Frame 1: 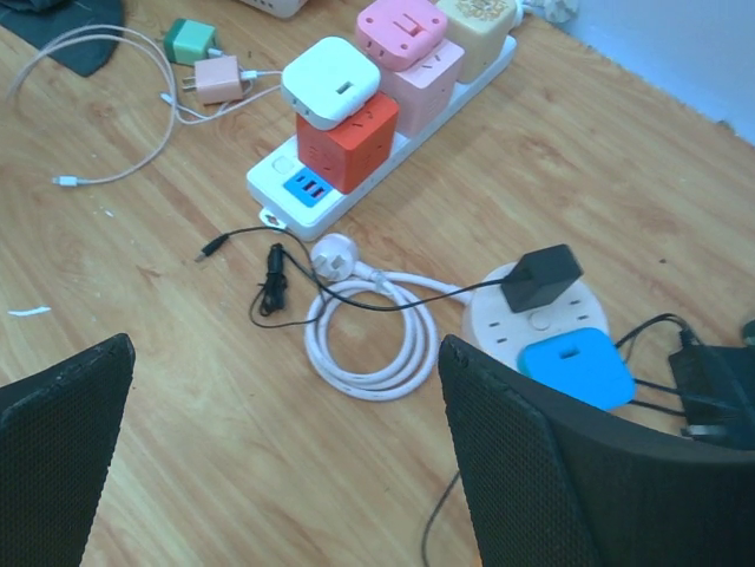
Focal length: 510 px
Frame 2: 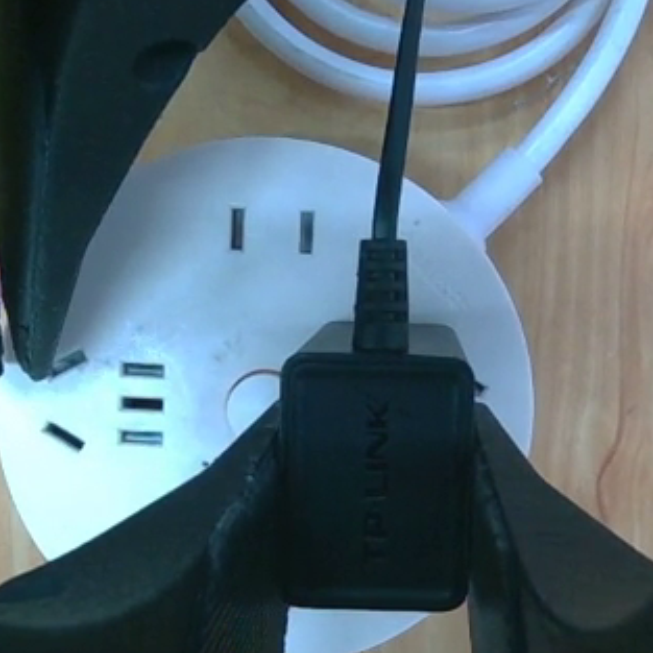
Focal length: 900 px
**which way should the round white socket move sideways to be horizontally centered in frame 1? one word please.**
left

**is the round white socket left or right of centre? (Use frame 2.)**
left

